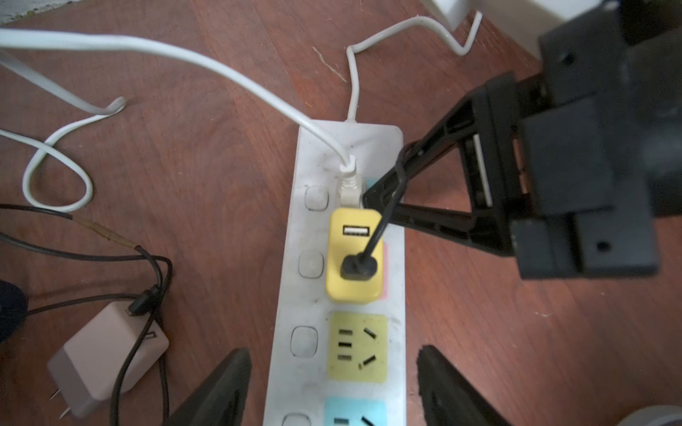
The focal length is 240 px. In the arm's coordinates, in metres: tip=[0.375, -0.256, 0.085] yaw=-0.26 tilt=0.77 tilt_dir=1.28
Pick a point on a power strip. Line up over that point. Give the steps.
Power strip: pixel (306, 302)
Where the gripper would land: (336, 331)
Gap right in the image ≈ -0.017 m
Gap up in the image ≈ 0.015 m
Image right, in the arm's axes = (cos(yaw), sin(yaw)) = (cos(-0.26), sin(-0.26)) = (0.966, -0.257)
Image up, in the arm's axes = (-sin(yaw), cos(yaw)) = (0.257, 0.966)
Move = gap right × image right + gap up × image up = -0.017 × (0.966, -0.257) + 0.015 × (0.257, 0.966) = (-0.013, 0.019) m
Target = tip + move = (0.375, -0.256) + (-0.013, 0.019) = (0.362, -0.237) m
Length of the move = √((-0.013)² + 0.019²) = 0.023 m
Lined up before moving (within 0.02 m)? 0.023 ≥ 0.02, so no
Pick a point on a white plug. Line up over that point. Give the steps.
White plug: pixel (348, 180)
Where the gripper would land: (336, 331)
Gap right in the image ≈ 0.007 m
Gap up in the image ≈ 0.082 m
Image right, in the arm's axes = (cos(yaw), sin(yaw)) = (cos(-0.26), sin(-0.26)) = (0.966, -0.257)
Image up, in the arm's axes = (-sin(yaw), cos(yaw)) = (0.257, 0.966)
Move = gap right × image right + gap up × image up = 0.007 × (0.966, -0.257) + 0.082 × (0.257, 0.966) = (0.028, 0.077) m
Target = tip + move = (0.375, -0.256) + (0.028, 0.077) = (0.403, -0.179) m
Length of the move = √(0.028² + 0.077²) = 0.082 m
Lined up before moving (within 0.02 m)? 0.082 ≥ 0.02, so no
